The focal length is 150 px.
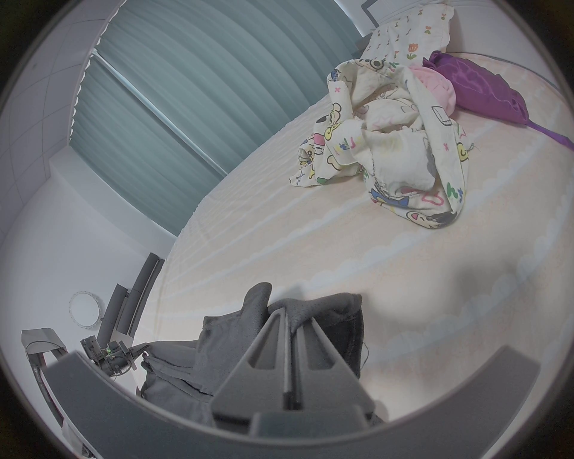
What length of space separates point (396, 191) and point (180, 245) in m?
1.044

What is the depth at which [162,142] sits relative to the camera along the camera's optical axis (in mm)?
1235

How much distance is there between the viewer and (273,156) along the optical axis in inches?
22.91

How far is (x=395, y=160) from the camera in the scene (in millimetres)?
110

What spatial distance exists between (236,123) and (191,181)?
87.2 centimetres

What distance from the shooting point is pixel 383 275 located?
0.116 m

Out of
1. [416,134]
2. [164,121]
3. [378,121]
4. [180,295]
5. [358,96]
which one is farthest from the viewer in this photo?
[164,121]

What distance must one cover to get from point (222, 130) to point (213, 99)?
29.9cm

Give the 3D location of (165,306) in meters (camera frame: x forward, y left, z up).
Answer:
(0.440, 0.443, -0.278)

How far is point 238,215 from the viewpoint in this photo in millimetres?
418

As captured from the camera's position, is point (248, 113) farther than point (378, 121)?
Yes

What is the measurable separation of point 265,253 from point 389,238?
0.172 meters

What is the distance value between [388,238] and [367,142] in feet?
0.296

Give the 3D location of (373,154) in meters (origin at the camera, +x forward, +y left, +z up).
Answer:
(0.121, -0.079, 0.068)

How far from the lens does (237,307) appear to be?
206 mm

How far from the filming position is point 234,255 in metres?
0.300

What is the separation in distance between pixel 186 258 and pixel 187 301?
0.952ft

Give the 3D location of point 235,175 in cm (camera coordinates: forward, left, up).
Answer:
(89.3, 31.1, 33.0)

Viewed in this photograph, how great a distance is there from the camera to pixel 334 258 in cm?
15.8

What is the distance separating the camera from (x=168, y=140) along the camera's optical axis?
4.038 ft

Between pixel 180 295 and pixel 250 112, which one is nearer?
pixel 180 295

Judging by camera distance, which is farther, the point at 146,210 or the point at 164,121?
the point at 146,210

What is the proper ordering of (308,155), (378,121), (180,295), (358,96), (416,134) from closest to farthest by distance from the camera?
(416,134) < (378,121) < (358,96) < (308,155) < (180,295)
